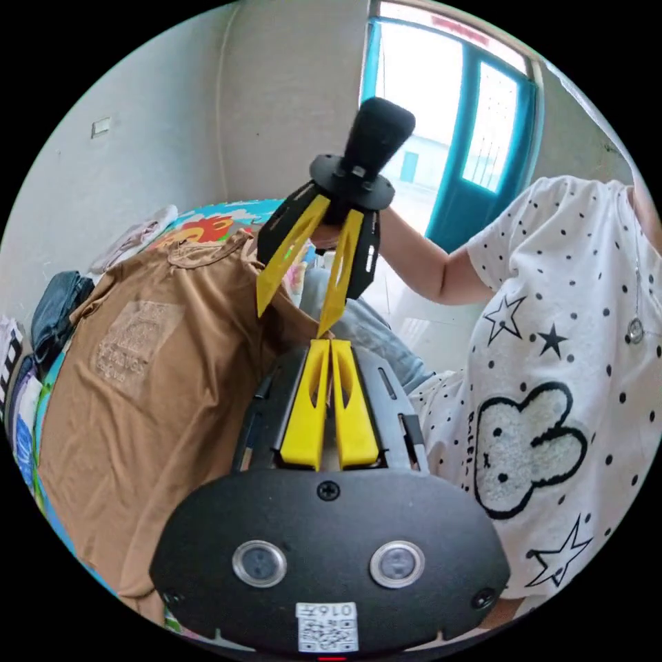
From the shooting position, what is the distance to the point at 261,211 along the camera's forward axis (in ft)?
2.005

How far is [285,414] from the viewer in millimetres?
74

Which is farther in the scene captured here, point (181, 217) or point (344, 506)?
point (181, 217)

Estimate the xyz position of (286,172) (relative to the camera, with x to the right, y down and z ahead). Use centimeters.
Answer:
(-41.2, -146.4, 131.8)

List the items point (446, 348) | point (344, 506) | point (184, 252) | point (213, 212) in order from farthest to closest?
point (446, 348) → point (213, 212) → point (184, 252) → point (344, 506)

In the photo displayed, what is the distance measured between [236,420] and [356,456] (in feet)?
0.866

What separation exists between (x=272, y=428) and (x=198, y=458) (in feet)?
0.812

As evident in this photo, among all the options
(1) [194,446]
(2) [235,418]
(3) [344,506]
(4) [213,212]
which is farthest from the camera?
(4) [213,212]

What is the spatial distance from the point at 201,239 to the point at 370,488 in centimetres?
71.5

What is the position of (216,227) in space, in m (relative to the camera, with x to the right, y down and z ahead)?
(-0.409, -0.386, 0.542)

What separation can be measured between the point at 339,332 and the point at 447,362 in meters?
1.187

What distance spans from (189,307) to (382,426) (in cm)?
40.7

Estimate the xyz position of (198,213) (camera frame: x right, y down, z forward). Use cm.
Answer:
(-63.2, -58.4, 67.0)

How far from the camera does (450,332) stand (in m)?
1.474

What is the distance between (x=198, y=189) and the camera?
1.081 metres

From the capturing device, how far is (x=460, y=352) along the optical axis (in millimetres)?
1357

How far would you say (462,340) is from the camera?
1.425 metres

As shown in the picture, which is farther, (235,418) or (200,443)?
(235,418)

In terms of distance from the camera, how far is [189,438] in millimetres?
200

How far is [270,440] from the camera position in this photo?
6.4 cm

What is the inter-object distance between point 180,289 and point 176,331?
0.132m

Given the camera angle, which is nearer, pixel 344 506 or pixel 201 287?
pixel 344 506

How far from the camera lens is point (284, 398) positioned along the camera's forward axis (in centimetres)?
8.0
